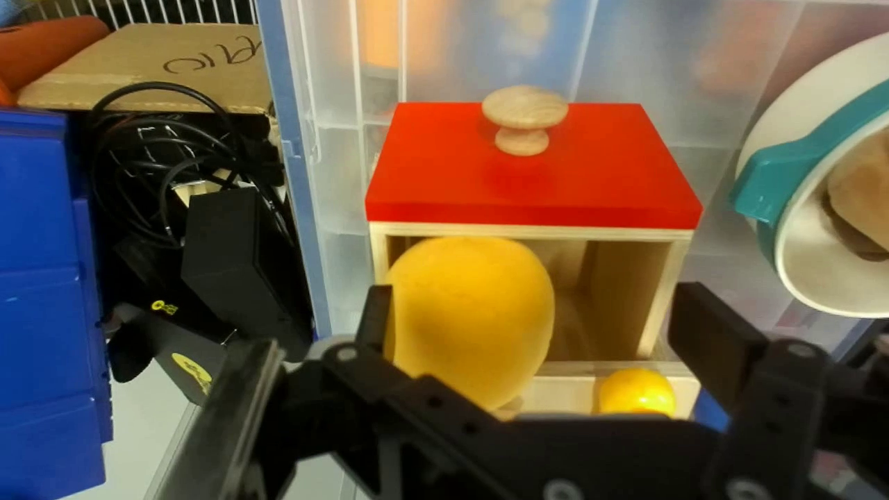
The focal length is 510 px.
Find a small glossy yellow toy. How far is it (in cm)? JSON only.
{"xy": [637, 389], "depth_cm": 19.0}
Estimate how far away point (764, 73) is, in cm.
24.0
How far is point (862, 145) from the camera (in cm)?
18.8
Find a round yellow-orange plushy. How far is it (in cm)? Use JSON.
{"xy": [474, 301], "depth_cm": 17.4}
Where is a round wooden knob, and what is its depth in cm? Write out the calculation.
Location: (526, 108)
Endpoints: (491, 120), (561, 120)
Apparent size = 561 - 491 = 70 px
Physical size ~ 2.6 cm
Depth = focal length * physical size / apparent size = 510 * 2.6 / 70 = 18.9 cm
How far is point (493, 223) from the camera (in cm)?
18.1
